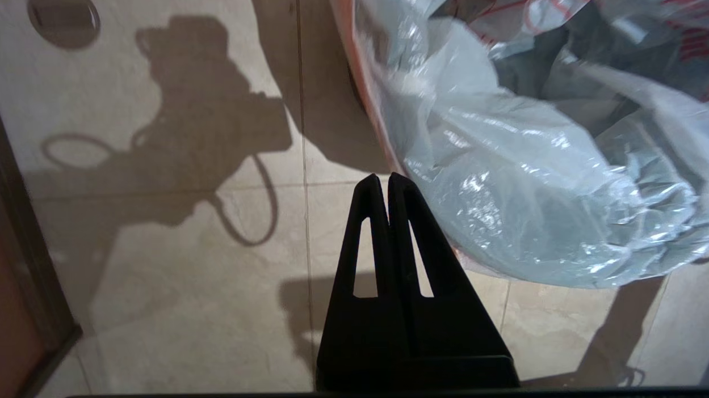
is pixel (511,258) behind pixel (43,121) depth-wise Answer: Nope.
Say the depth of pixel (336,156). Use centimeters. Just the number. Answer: 44.8
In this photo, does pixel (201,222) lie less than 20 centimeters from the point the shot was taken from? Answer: Nope.
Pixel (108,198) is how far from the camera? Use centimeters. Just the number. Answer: 41.4
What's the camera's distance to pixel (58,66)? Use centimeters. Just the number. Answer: 36.2
